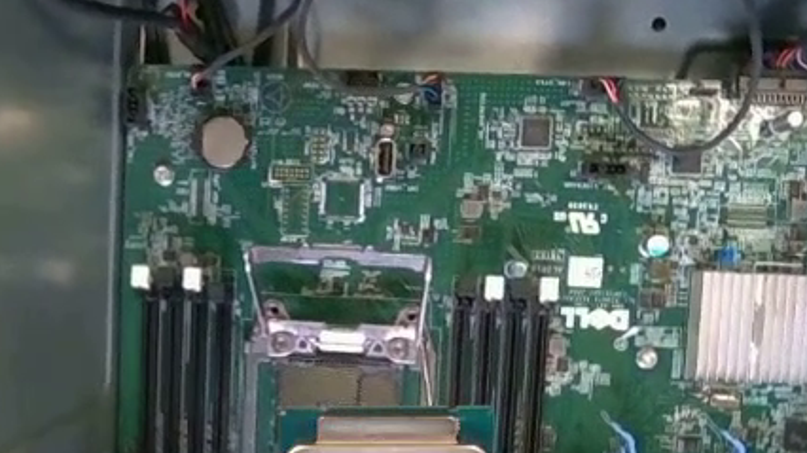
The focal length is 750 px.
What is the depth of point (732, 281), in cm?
27.7
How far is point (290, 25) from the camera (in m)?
0.308
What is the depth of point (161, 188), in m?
0.301
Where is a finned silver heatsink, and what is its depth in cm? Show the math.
Location: (754, 321)
Opposite edges: (751, 381), (756, 273)
Apparent size = √((756 − 751)² + (381 − 273)²) = 108 px
True size ≈ 4.1 cm
Depth = focal length × true size ÷ apparent size = 750 × 4.1 ÷ 108 = 28.5 cm
